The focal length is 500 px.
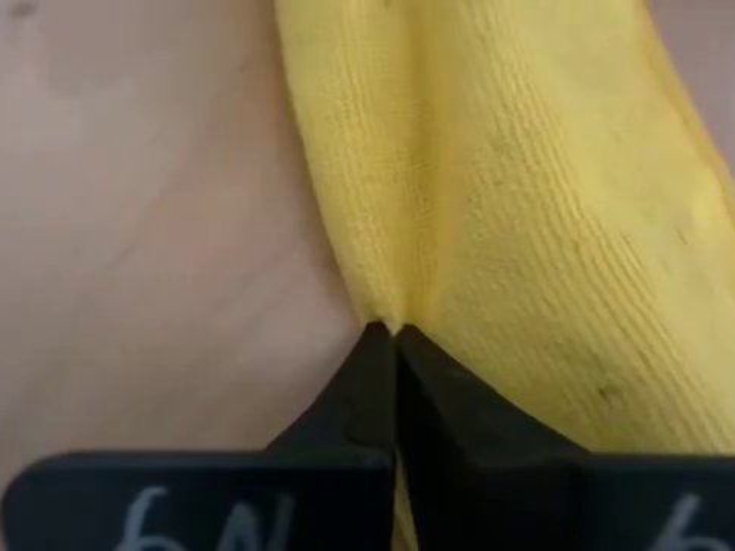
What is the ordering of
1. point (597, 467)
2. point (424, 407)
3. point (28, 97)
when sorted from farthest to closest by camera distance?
point (28, 97) → point (424, 407) → point (597, 467)

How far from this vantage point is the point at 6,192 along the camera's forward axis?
0.087 m

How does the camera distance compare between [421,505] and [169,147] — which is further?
[169,147]

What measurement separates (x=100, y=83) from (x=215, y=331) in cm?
5.5

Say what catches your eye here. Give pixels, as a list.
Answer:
- cloth (389, 299)

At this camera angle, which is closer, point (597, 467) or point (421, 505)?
point (597, 467)

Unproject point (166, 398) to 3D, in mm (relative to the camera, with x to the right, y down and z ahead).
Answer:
(-37, 22, 88)

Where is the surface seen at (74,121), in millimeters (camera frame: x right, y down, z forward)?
(-57, -30, 93)

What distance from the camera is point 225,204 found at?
3.95 inches

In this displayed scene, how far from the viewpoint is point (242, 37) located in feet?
0.362

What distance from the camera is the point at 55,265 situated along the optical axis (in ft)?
0.285

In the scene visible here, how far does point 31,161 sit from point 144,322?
0.037 meters

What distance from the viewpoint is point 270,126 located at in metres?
0.108

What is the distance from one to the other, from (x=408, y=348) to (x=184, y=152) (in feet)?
0.197

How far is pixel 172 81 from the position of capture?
102 millimetres

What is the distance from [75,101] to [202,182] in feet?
0.095

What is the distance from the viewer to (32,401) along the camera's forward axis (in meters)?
0.081

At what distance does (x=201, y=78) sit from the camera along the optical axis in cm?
10.5
